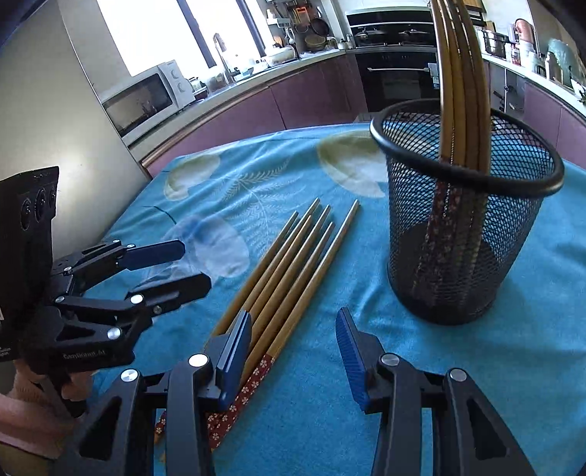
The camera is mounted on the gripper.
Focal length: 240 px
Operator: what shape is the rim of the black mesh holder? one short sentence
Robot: The rim is round.
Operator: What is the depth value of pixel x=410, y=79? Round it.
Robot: 163cm
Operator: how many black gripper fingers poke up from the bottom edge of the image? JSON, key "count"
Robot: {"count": 2}
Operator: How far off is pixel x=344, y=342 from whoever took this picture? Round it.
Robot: 10cm
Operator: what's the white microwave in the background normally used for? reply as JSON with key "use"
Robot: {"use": "heating food"}
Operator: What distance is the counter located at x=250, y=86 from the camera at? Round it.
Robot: 86cm
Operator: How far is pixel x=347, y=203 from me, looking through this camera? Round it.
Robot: 21cm
